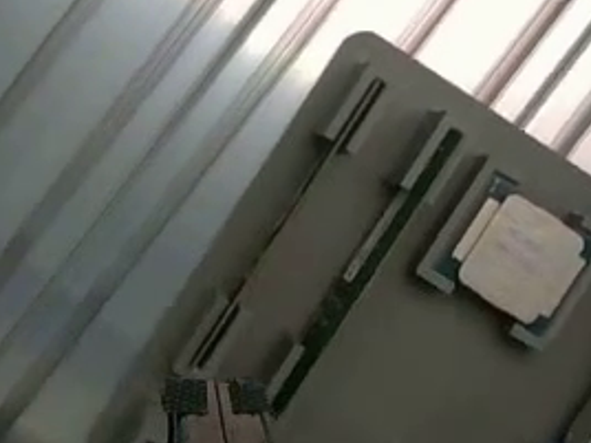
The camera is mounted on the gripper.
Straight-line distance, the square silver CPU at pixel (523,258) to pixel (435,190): 51 millimetres.
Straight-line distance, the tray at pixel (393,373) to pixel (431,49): 138 millimetres.
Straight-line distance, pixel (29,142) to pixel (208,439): 248 millimetres.
